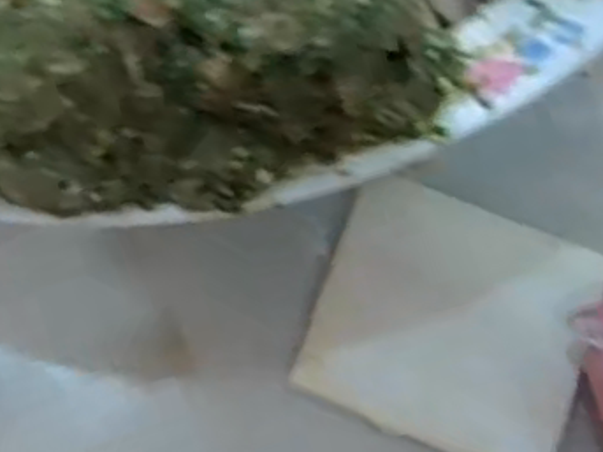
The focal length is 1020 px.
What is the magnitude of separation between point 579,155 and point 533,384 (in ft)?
0.328

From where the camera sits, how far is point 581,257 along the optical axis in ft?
1.335

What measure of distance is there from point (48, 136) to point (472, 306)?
18.2cm

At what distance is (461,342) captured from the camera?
0.387 metres

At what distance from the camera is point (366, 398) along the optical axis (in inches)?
15.10

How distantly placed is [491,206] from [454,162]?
0.91 inches

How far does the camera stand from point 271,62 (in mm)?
267

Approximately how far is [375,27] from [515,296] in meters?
0.149

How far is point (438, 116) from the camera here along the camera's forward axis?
315 mm

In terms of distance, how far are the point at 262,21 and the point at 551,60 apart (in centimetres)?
10.6

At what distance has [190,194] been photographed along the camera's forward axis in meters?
0.301

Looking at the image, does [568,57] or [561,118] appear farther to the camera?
[561,118]

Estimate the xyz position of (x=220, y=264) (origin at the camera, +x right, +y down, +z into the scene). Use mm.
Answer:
(-31, 15, 388)

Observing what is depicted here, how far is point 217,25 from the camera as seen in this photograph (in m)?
0.258

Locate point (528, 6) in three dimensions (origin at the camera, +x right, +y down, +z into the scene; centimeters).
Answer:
(7.3, -7.1, 33.4)

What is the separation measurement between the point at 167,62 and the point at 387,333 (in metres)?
0.158

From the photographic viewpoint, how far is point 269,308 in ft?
1.272

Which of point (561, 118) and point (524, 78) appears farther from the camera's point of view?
point (561, 118)

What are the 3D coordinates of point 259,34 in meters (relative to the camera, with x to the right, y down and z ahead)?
(-0.011, -0.049, 0.262)

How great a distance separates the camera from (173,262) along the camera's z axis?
39.0 cm
